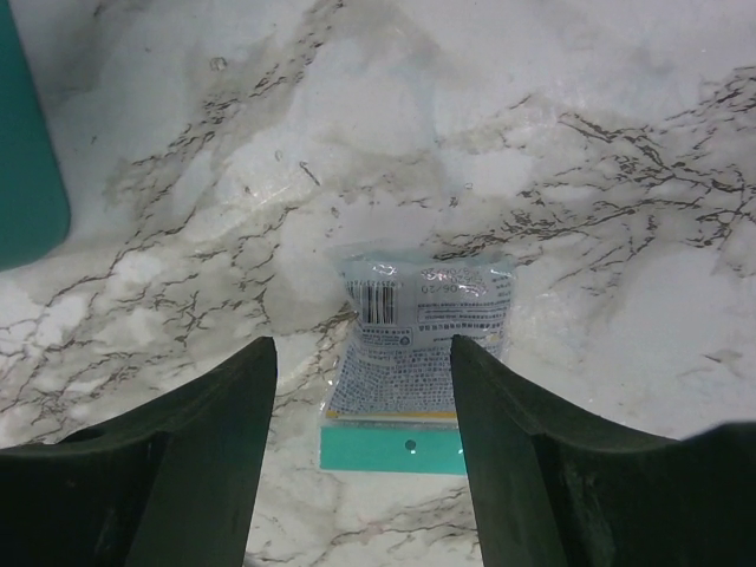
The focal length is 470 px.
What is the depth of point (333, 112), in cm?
17.4
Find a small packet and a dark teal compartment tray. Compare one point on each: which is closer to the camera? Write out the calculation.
Small packet: at (390, 414), depth ≈ 19.5 cm
Dark teal compartment tray: at (36, 215), depth ≈ 17.3 cm
Comparison: 17.3 < 19.5
Closer to the camera: dark teal compartment tray
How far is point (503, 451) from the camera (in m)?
0.083
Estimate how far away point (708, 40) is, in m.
0.158
